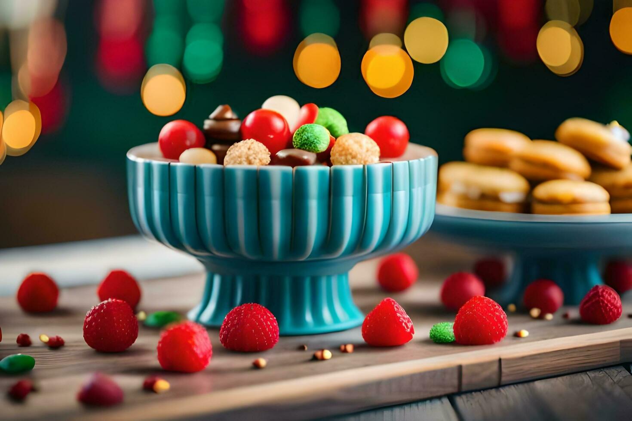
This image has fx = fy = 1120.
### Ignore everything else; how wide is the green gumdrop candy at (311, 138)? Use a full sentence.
The span of the green gumdrop candy at (311, 138) from edge to edge is 1.5 cm.

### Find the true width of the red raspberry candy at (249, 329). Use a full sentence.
The red raspberry candy at (249, 329) is approximately 2.3 cm in width.

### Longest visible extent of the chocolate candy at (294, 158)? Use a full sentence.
The span of the chocolate candy at (294, 158) along its longest direction is 1.7 cm.

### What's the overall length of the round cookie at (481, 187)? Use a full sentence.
Measured along its longest side, the round cookie at (481, 187) is about 4.2 cm.

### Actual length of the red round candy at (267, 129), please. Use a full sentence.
Measured end to end, the red round candy at (267, 129) is approximately 2.1 cm.

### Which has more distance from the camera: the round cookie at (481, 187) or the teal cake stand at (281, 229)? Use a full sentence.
In this photo, of the teal cake stand at (281, 229) and the round cookie at (481, 187), the more distant one is the round cookie.

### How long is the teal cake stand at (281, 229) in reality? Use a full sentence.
The physical length of the teal cake stand at (281, 229) comes to roughly 11.6 cm.

